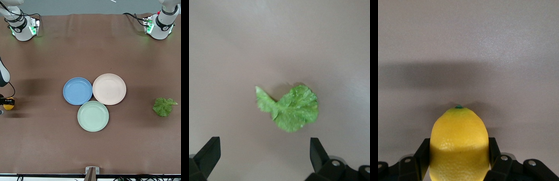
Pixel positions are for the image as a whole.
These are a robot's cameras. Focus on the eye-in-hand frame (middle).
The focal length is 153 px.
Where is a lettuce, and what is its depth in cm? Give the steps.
Pixel: (291, 108)
Edges: (260, 109), (318, 107)
Span in the image = sqrt((318 - 260)**2 + (109 - 107)**2) = 58 px
Actual span ~ 14.5 cm
Depth = focal length * actual span / span in the image = 153 * 14.5 / 58 = 38.2 cm
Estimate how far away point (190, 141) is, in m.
0.453
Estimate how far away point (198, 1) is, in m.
0.336
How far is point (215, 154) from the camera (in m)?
0.138
